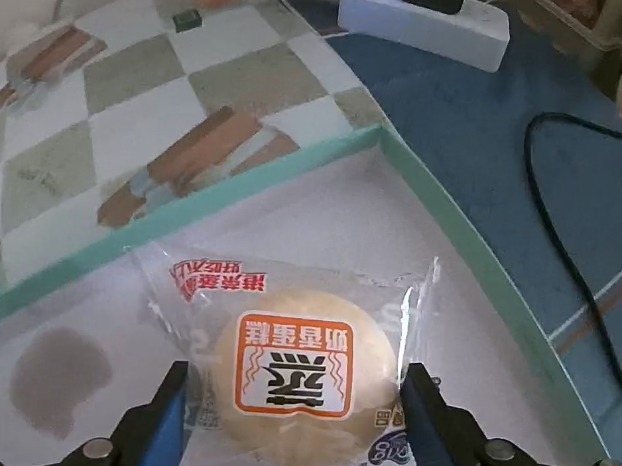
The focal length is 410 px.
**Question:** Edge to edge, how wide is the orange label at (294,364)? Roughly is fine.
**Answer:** 3 centimeters

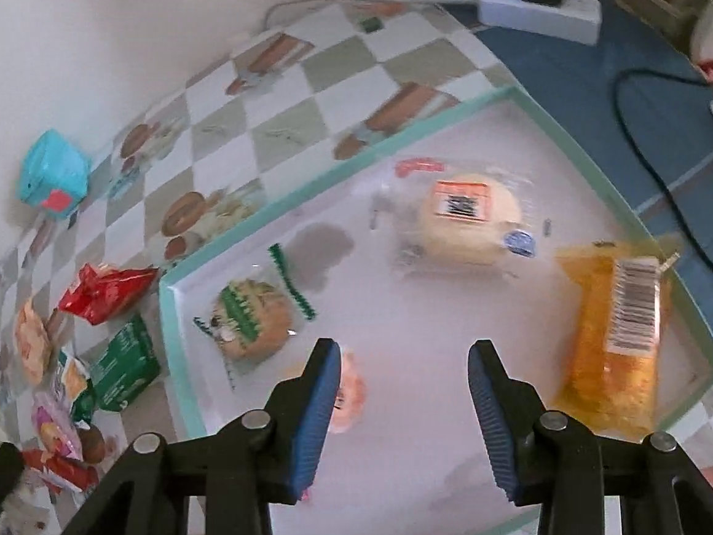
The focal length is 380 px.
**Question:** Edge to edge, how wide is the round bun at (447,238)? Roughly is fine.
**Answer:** 5 centimeters

